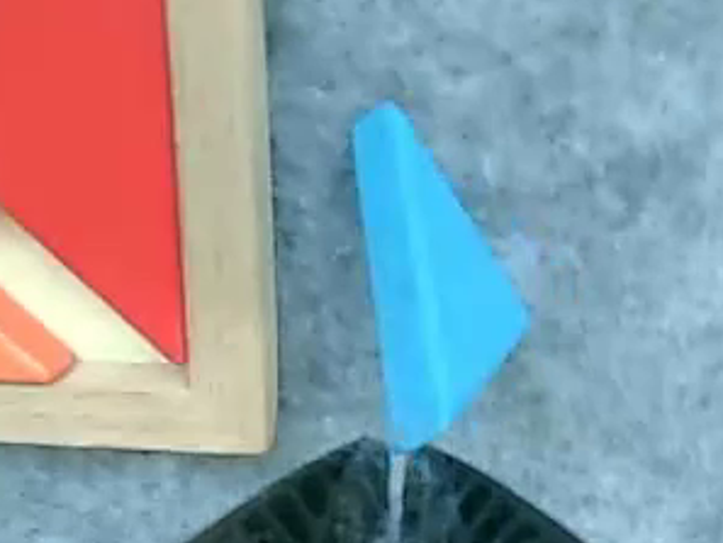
<question>Which is closer: the spot at pixel 390,308, the spot at pixel 376,385? Reply in plain English.</question>
<answer>The spot at pixel 390,308.</answer>
<question>The light blue triangle seen at 429,278 is how far from the spot at pixel 376,385 (inches)? Reply in plain English.</question>
<answer>Just about 1.2 inches.</answer>
<question>Estimate depth: the light blue triangle seen at 429,278. In inches, please. Reply in plain English.</question>
<answer>Close to 5.1 inches.</answer>
